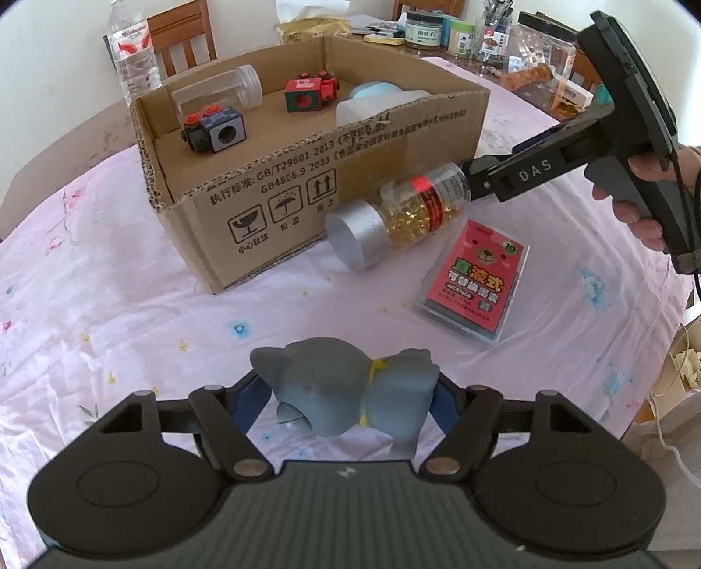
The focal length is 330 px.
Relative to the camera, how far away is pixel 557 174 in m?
0.145

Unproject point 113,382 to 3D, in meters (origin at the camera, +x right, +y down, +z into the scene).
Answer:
(-0.141, 0.053, 0.155)

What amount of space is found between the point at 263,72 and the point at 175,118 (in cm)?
11.5

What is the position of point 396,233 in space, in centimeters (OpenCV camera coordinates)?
(2.7, -3.4, 17.6)

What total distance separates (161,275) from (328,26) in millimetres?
517

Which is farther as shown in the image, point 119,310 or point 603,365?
point 119,310

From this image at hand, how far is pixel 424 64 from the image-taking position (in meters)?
0.236

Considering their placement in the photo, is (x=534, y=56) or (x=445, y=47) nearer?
(x=534, y=56)

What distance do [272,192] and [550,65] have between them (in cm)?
47.2

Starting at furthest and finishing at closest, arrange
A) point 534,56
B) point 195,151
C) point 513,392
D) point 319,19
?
point 319,19
point 534,56
point 195,151
point 513,392

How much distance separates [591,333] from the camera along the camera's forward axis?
173 millimetres

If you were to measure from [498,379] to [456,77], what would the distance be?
235 mm

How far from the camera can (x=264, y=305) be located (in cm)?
18.7

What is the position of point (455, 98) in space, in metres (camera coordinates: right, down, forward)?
(0.074, -0.133, 0.184)

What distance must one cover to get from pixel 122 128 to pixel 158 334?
0.387 m

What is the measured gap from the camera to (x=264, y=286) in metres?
0.194

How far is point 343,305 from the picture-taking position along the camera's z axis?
18.7 cm

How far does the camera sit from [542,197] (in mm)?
242

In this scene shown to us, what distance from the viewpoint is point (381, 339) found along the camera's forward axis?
0.574 feet

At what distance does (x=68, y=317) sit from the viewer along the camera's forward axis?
176 millimetres

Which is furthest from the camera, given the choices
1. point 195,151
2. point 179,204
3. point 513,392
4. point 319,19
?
point 319,19

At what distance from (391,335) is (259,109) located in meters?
0.284
